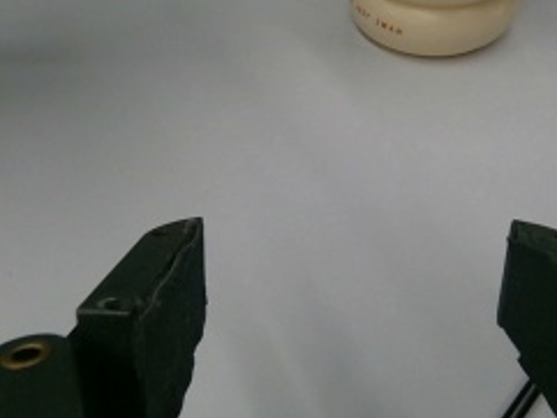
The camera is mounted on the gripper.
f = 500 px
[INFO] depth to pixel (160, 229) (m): 0.10
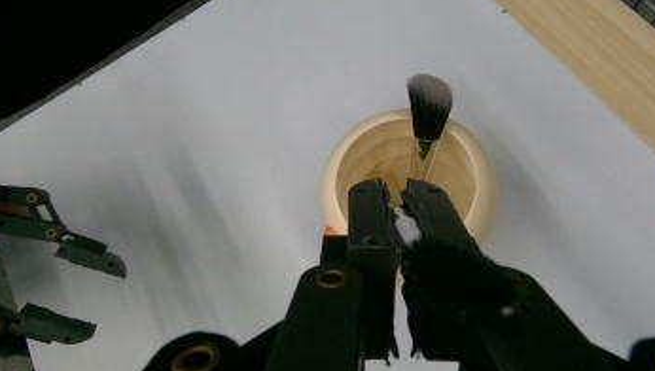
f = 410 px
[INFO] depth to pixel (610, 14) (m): 0.36
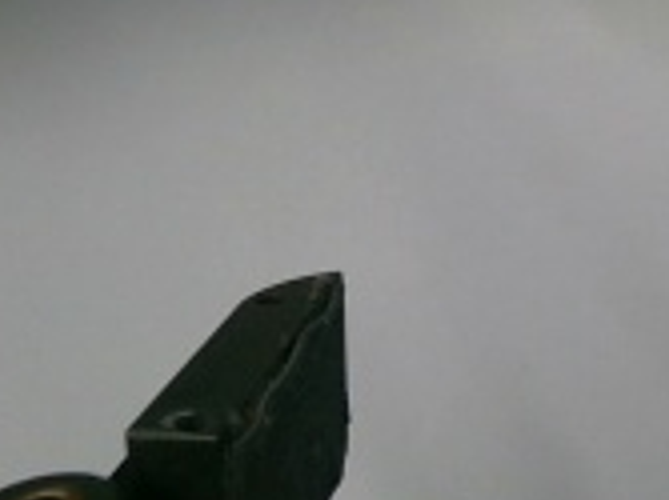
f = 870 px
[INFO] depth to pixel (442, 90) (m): 0.26
